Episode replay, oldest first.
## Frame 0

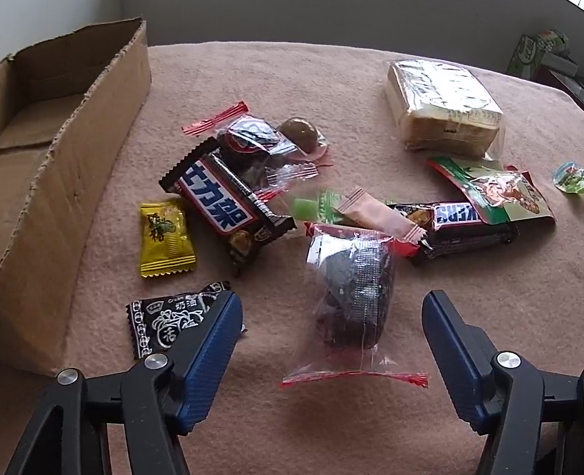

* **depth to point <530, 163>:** 236 mm
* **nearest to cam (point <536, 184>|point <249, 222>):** point <249, 222>
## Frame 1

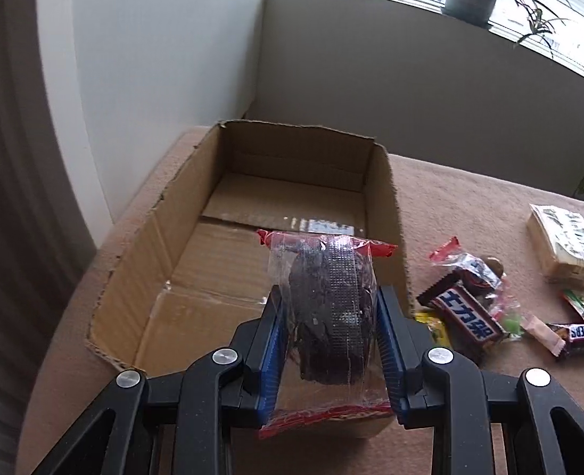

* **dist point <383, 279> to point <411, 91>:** 677 mm
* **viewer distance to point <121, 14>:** 202 mm
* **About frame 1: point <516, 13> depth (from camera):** 991 mm
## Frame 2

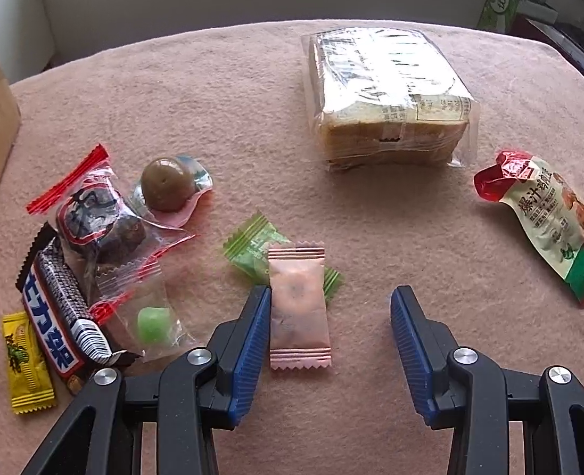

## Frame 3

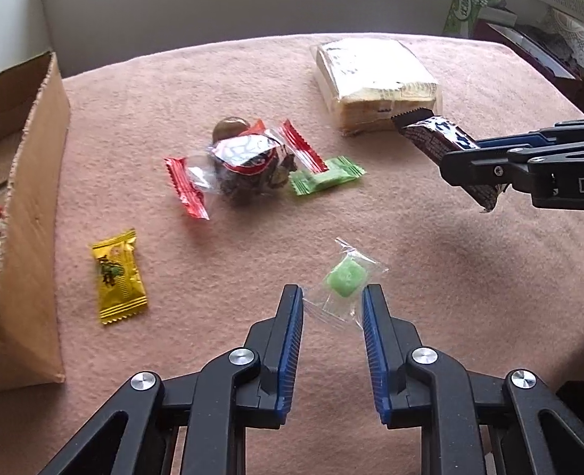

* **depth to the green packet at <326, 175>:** 198 mm
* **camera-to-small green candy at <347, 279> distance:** 122 mm
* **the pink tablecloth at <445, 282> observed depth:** 163 mm
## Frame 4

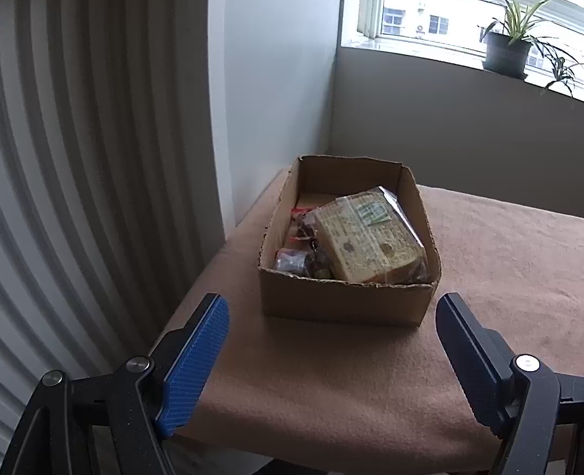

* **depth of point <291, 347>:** 283 mm
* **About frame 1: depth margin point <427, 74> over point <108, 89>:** 451 mm
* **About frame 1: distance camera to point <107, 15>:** 186 mm
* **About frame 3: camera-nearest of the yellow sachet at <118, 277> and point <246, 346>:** point <246, 346>
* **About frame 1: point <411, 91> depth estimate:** 717 mm
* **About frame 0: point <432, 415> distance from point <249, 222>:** 118 mm
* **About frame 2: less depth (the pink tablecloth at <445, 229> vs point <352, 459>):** point <352, 459>
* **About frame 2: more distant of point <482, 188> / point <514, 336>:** point <482, 188>
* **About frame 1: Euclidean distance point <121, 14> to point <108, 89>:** 66 mm
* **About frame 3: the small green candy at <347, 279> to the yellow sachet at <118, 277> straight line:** 112 mm
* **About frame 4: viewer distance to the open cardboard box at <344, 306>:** 283 mm
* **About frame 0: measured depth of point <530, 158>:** 241 mm
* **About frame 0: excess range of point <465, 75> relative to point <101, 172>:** 68 mm
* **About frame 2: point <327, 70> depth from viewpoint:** 161 mm
